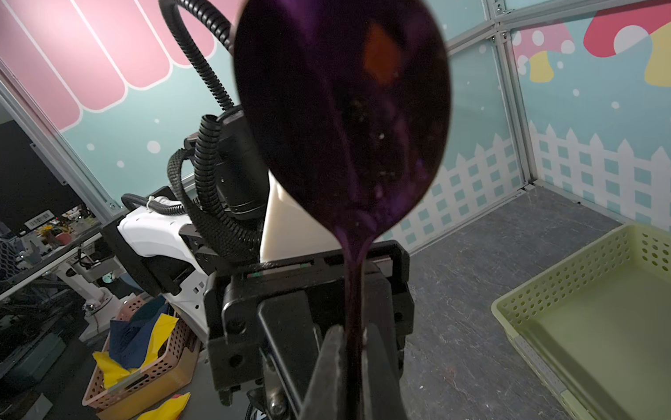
depth separation pixel <660, 417> to pixel <559, 90> - 0.249 m
nearer the camera, pixel <219, 327> or pixel <518, 157> - pixel <219, 327>
sensor-to-pixel <221, 342> distance - 0.140 m
depth to pixel <560, 296> - 0.506 m
